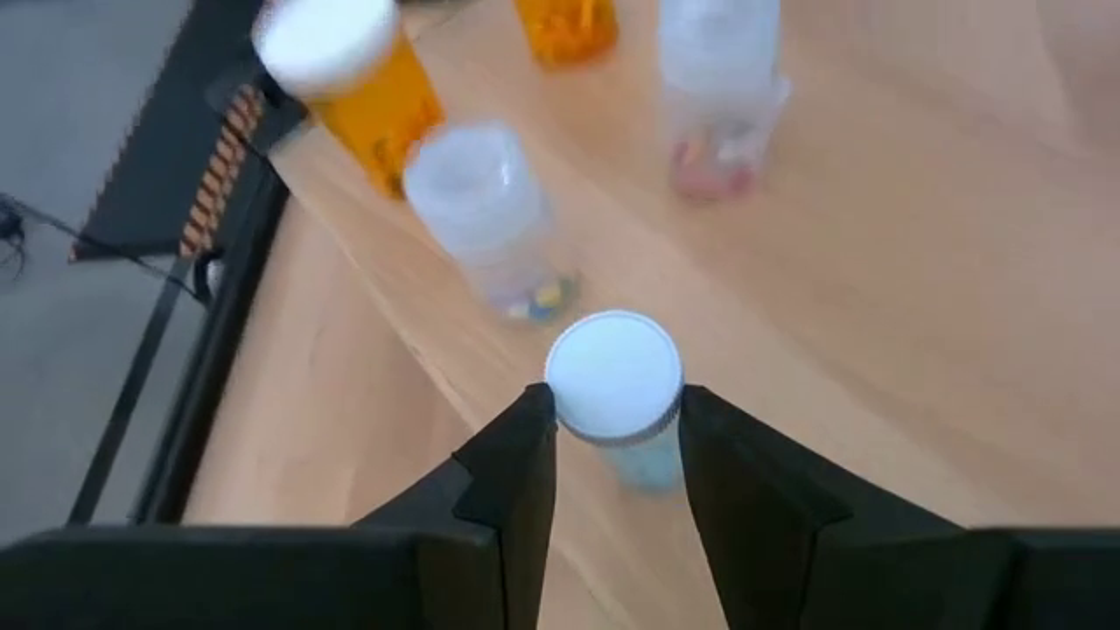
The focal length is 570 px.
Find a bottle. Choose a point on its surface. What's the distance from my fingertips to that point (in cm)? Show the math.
Where the fingertips would meet: pixel (617, 419), depth ≈ 11.0 cm
Bottle: pixel (473, 186), depth ≈ 13.8 cm
Forward = object depth - fingertip depth = 13.8 - 11.0 = 2.8 cm
Right of the fingertips ≈ -3.2 cm
Down from the fingertips ≈ -5.2 cm
Distance = √(forward² + right² + down²) = √(2.8² + (-3.2)² + (-5.2)²) = 6.7 cm
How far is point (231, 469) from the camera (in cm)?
35.6
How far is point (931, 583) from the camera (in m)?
0.045
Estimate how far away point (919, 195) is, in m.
0.176
